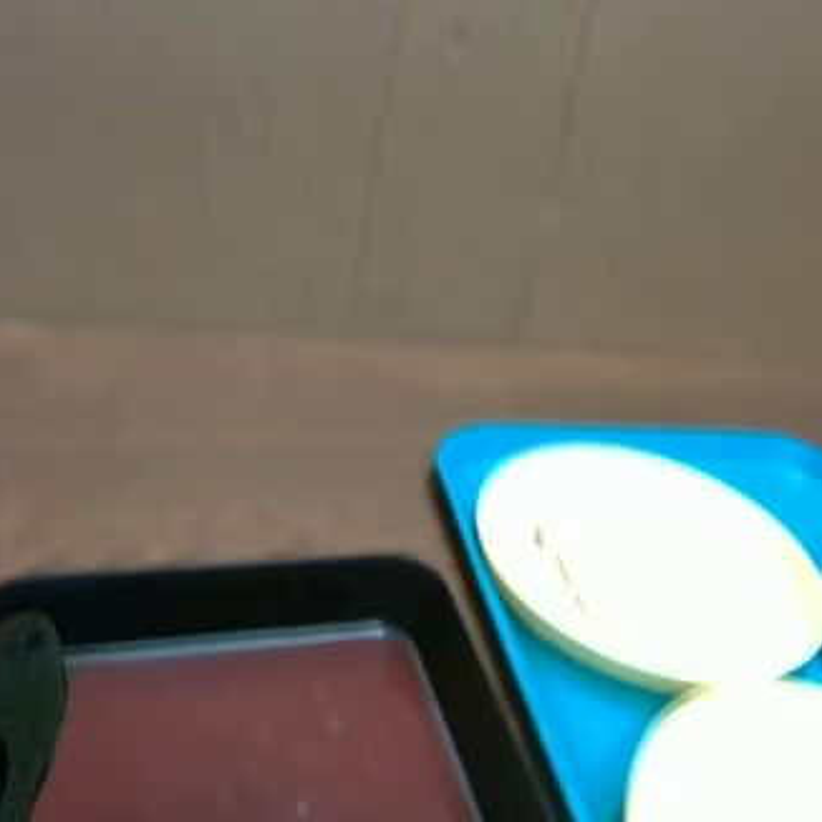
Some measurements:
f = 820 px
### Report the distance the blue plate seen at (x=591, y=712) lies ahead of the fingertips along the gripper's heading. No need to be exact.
I'd say 18cm.

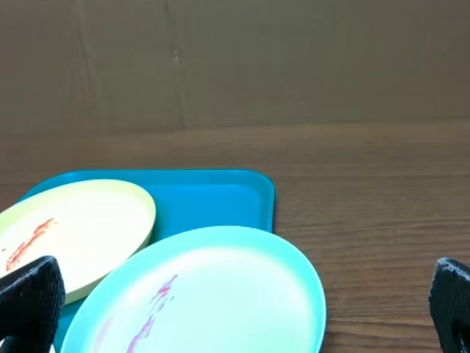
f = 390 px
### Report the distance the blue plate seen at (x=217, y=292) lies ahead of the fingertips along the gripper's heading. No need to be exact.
I'd say 16cm.

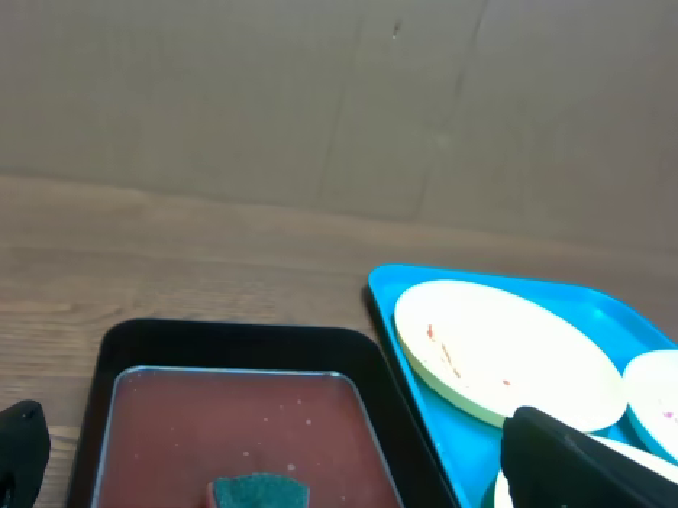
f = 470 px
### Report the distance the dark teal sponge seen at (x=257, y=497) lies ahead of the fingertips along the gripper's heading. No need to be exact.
I'd say 9cm.

